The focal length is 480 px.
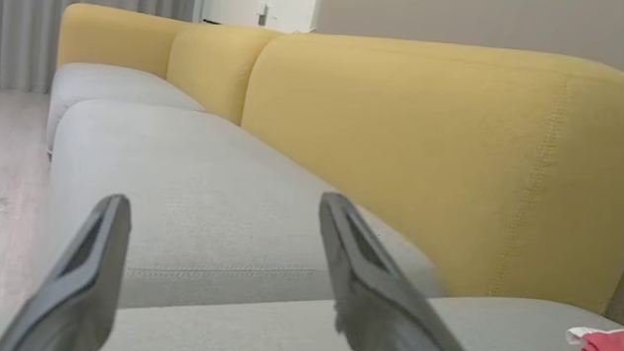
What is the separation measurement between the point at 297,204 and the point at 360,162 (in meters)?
0.31

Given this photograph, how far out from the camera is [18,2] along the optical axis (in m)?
2.91

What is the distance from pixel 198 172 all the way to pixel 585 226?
61.1 cm

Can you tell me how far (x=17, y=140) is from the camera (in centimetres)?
195.4

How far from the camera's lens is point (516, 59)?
33.30 inches

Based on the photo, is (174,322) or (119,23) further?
(119,23)

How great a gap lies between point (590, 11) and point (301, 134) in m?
0.66

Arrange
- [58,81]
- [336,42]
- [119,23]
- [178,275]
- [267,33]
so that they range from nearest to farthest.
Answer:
[178,275]
[336,42]
[267,33]
[58,81]
[119,23]

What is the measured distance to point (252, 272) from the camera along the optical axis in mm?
610

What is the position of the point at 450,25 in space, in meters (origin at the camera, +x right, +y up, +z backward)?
(0.357, 0.396, -1.343)

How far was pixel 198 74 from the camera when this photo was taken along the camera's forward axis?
82.58 inches

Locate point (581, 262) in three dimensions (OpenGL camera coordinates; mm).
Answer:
(416, -136, -834)

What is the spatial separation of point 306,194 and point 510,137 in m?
0.33

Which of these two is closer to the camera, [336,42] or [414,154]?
[414,154]

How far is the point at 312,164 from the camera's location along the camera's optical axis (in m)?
1.24

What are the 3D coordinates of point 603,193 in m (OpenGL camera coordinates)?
(0.430, -0.026, -0.800)

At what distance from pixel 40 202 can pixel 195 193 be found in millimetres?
957

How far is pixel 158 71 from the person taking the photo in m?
2.63

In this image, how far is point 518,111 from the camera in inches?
30.68

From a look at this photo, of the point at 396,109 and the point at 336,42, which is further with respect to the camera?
the point at 336,42

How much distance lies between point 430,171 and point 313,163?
0.39 metres

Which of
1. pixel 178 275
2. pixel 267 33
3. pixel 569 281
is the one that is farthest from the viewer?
pixel 267 33

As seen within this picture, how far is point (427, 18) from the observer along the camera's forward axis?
55.68 inches
